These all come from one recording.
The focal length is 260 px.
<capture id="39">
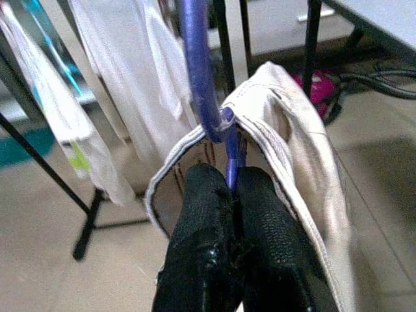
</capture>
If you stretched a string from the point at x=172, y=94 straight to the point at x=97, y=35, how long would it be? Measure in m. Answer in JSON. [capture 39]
{"answer_m": 0.27}
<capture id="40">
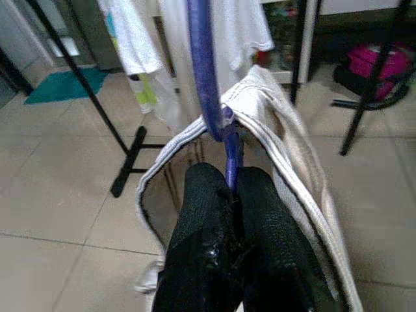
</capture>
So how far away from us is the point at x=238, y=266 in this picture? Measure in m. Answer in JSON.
{"answer_m": 0.06}
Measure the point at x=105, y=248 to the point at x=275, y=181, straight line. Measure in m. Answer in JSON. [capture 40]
{"answer_m": 0.92}
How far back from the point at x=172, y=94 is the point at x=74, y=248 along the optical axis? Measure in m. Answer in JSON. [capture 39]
{"answer_m": 0.35}
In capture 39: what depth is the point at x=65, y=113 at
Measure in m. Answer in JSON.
{"answer_m": 0.61}
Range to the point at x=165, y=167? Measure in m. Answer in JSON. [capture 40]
{"answer_m": 0.12}
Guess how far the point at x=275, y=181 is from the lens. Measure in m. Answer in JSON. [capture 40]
{"answer_m": 0.09}
